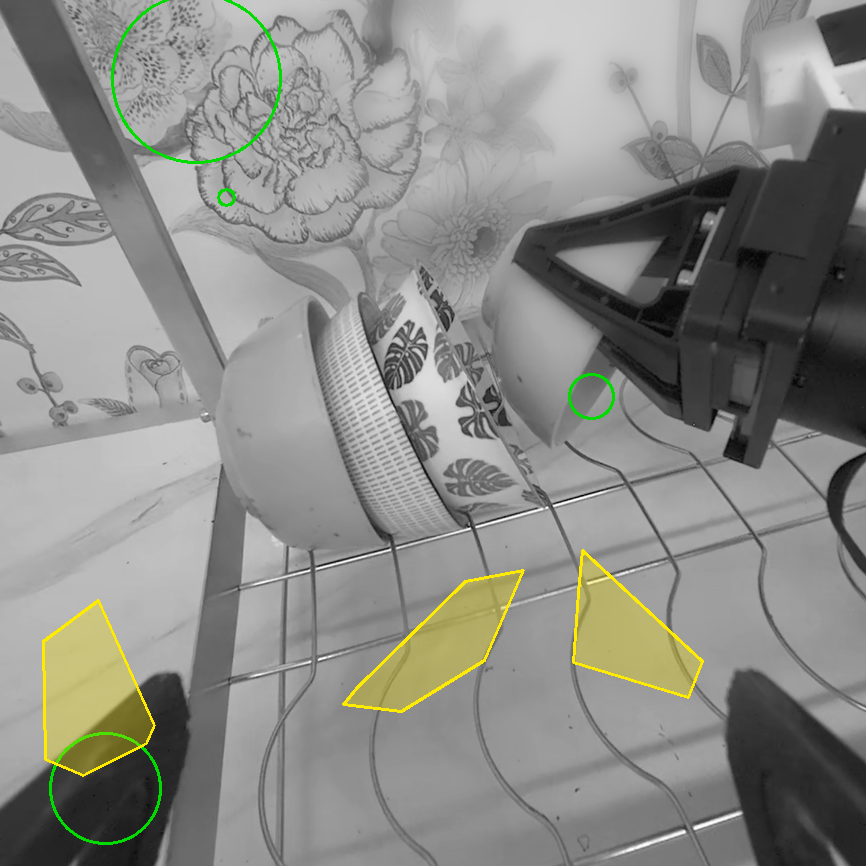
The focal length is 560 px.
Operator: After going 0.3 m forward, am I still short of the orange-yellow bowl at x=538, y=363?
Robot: No
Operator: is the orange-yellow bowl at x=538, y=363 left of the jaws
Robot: No
